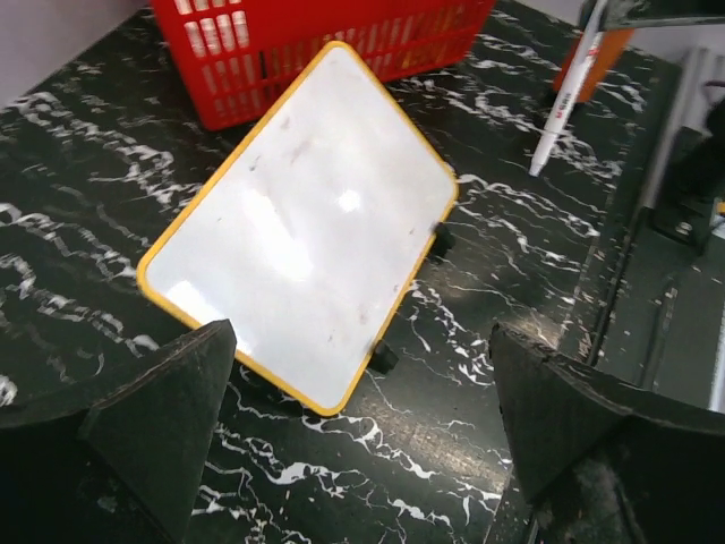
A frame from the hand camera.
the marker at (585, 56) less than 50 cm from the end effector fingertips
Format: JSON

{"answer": true}

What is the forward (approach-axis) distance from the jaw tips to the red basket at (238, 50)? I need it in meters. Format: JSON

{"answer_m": 0.383}

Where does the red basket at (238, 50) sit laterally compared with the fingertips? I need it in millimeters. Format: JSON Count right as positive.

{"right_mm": -129}

